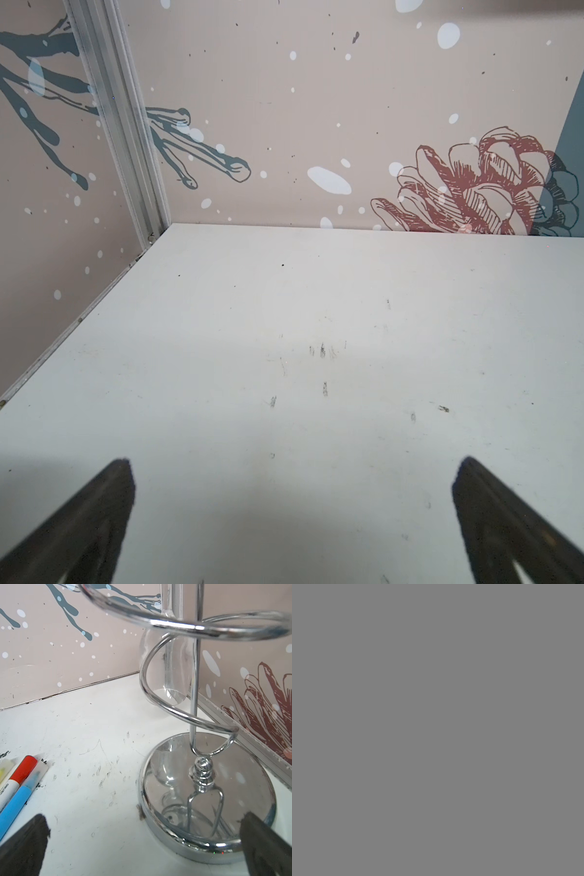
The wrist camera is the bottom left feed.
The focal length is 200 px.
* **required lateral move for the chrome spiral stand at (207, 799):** Right.
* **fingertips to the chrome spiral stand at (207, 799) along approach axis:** 8.2 centimetres.
